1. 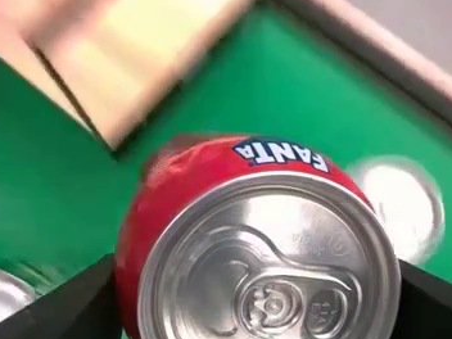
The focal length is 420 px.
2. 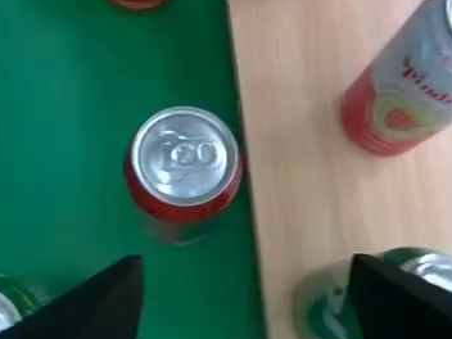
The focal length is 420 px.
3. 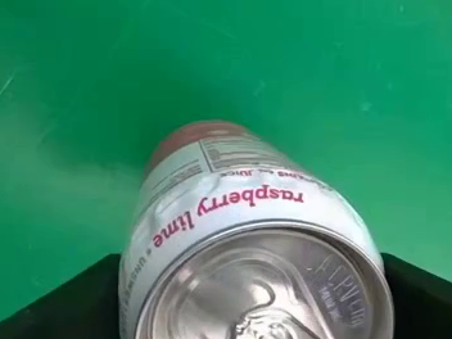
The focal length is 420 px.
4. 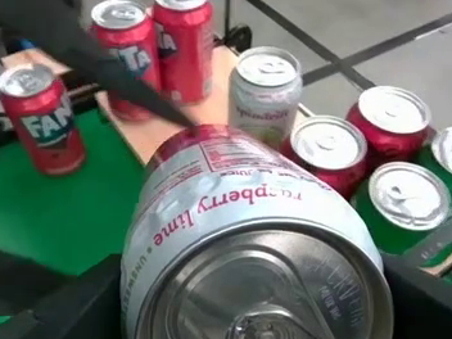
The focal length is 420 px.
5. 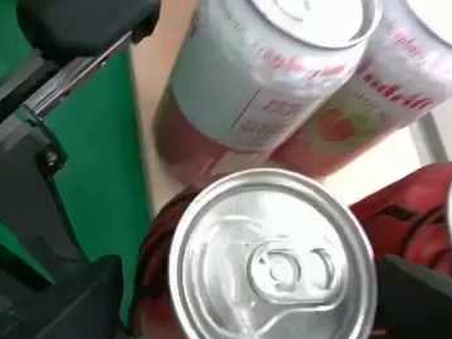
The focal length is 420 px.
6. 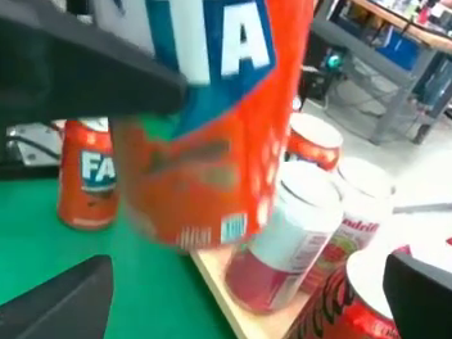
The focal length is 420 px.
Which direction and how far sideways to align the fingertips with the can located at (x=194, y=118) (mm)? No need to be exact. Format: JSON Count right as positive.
{"right_mm": -17}
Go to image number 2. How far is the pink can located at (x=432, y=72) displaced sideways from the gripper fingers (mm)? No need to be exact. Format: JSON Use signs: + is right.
{"right_mm": 100}
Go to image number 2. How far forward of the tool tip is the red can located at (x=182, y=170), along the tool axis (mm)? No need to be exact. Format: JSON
{"estimate_mm": 112}
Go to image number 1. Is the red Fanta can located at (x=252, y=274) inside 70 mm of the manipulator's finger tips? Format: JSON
{"estimate": true}
